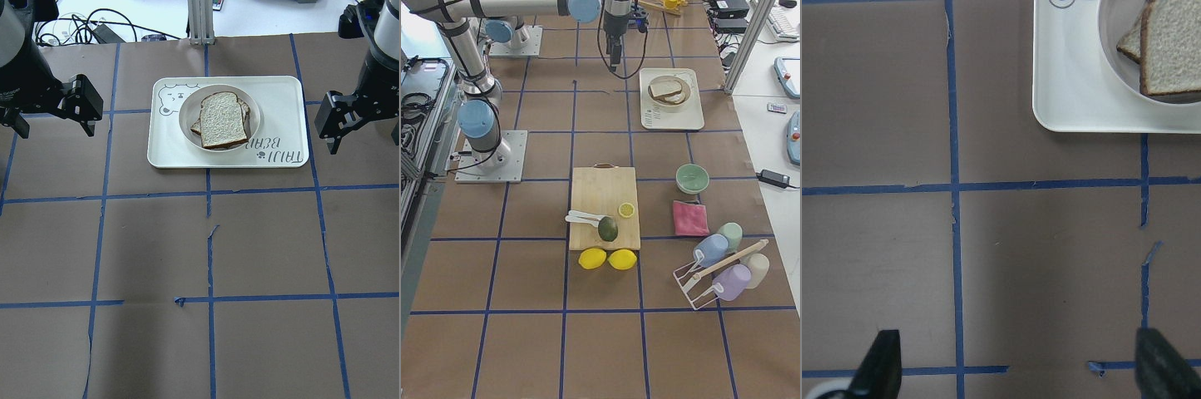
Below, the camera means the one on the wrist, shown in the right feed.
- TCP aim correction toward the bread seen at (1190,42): Right: 23 centimetres; up: 21 centimetres
